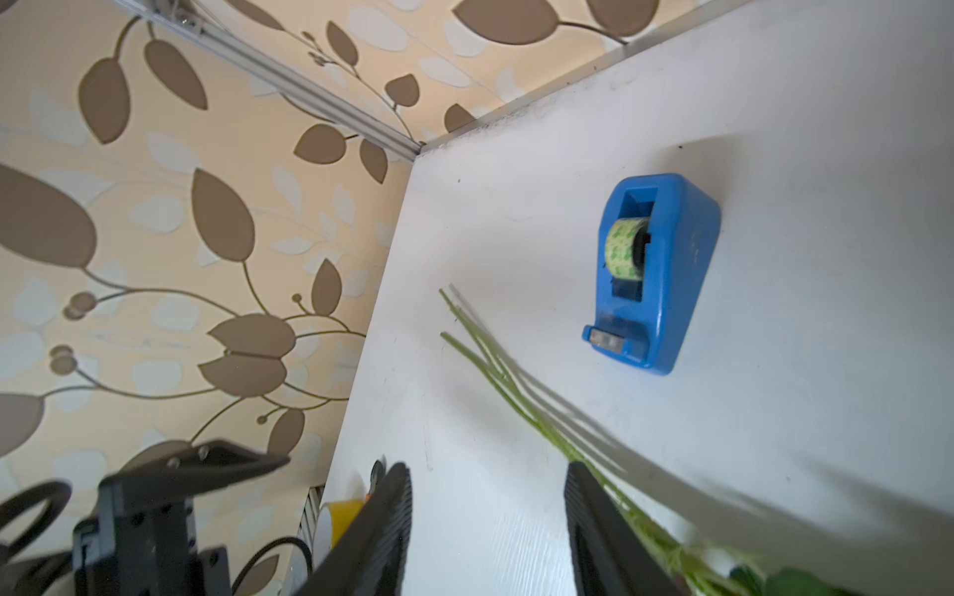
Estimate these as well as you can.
[request] For someone facing the lens head-on, which arm, left or right, would have to reach across their body to touch the blue tape dispenser?
[reply] Right.
[request] On which side should I place a label so it sits over the pale greenish roll, left or right?
[reply] Right.
[request] Which side edge, left or right, could the blue tape dispenser reach with the shorter sideways trip?
[reply] Right.
[request] If the pale greenish roll must leave the photo by the nearest side, which way does it travel, right or left?
[reply] Right.
